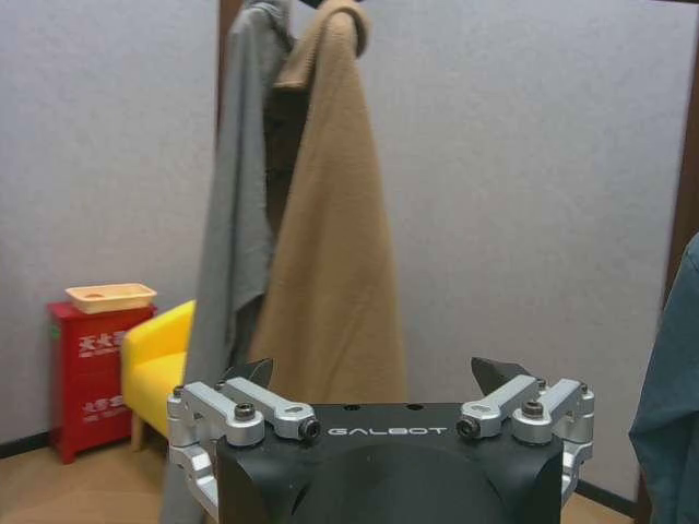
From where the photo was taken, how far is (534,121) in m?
1.436

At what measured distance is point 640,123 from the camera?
1.276 m

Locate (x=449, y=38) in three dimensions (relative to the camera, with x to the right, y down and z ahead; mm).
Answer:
(360, -849, 1579)

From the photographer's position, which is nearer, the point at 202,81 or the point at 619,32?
the point at 619,32

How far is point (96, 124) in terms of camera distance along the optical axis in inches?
62.46

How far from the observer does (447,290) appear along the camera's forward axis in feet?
5.412

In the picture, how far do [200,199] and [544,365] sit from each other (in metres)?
1.555

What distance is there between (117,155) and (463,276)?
1.408 meters

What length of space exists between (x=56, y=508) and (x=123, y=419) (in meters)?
0.353

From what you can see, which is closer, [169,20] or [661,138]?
[661,138]

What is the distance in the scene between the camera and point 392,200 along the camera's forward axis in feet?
5.837

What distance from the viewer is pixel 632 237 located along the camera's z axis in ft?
4.291

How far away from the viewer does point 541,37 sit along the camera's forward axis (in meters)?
1.406

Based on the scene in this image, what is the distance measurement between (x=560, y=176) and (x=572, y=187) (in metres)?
0.052

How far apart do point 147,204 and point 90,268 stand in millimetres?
332

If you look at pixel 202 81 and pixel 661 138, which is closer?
pixel 661 138

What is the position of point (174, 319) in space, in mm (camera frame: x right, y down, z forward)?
(-645, 187, 1553)

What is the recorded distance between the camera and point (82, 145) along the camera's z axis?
156.3 cm

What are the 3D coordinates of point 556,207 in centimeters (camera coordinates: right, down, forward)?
(67.7, -19.9, 141.7)

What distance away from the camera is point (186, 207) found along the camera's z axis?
6.140 feet

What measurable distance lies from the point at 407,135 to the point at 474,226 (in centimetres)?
45.4
